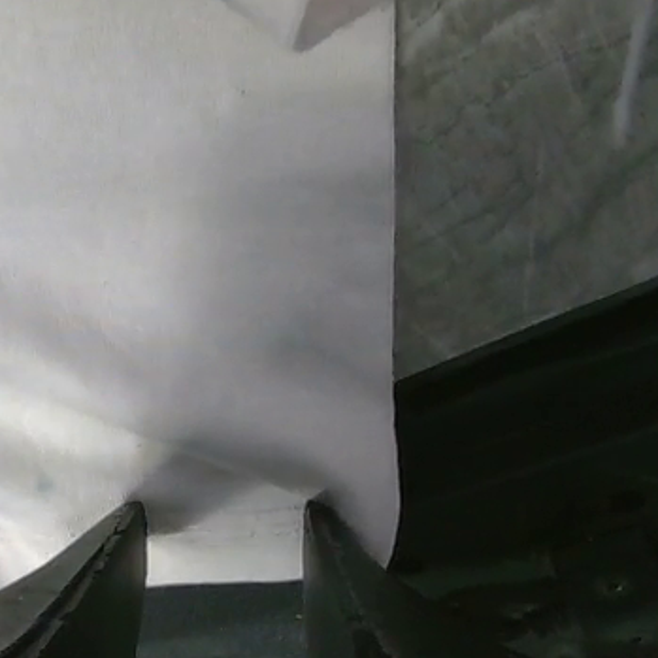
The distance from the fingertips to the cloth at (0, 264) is 7 centimetres.
